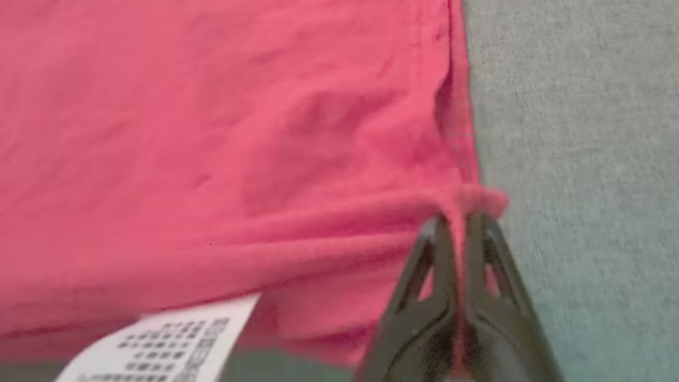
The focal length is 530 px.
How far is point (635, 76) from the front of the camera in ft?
0.584

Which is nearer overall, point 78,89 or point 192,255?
point 192,255

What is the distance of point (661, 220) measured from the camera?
5.98 inches

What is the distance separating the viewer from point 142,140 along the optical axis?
21.3 centimetres

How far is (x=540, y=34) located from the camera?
0.655ft

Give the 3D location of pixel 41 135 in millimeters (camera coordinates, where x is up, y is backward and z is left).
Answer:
(22, -229, 113)

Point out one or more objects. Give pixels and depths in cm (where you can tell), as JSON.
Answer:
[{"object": "printed label", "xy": [156, 366]}, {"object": "stitched hem", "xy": [446, 4], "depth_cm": 21.2}]

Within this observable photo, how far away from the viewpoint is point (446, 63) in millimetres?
195

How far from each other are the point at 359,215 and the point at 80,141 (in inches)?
4.82

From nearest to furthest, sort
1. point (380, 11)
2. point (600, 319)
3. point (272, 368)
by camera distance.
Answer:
point (600, 319) < point (272, 368) < point (380, 11)

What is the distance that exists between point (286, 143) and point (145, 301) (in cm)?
6.5

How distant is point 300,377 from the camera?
0.167 m

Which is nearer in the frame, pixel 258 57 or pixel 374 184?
pixel 374 184

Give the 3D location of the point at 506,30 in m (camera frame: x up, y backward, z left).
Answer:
(0.065, -0.205, -0.067)

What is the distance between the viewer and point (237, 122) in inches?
8.04

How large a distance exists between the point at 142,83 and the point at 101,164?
3.7cm

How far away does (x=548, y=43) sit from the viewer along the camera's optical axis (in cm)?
19.6
